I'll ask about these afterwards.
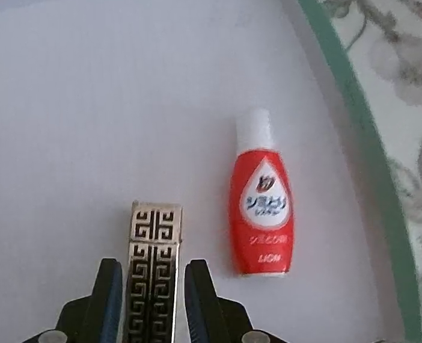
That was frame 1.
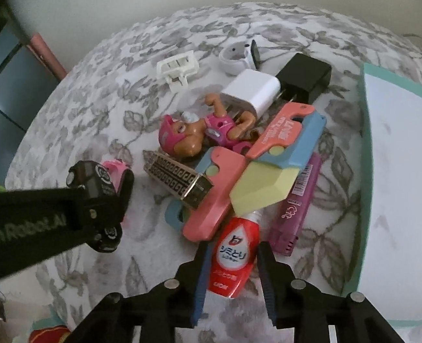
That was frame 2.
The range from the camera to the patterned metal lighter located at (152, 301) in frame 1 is 5.2 inches.
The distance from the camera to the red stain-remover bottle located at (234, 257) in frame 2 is 4.3 inches.
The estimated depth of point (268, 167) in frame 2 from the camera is 4.7 inches.
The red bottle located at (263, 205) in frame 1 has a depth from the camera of 5.8 inches.
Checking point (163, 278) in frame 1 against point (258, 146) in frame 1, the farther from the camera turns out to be point (258, 146) in frame 1.
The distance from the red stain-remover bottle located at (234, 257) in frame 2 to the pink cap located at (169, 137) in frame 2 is 4.0 inches.
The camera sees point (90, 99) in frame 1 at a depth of 6.9 inches.
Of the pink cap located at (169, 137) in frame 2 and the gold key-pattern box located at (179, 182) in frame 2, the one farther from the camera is the pink cap.
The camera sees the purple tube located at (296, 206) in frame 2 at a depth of 4.8 inches.
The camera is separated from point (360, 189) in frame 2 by 4.8 inches.
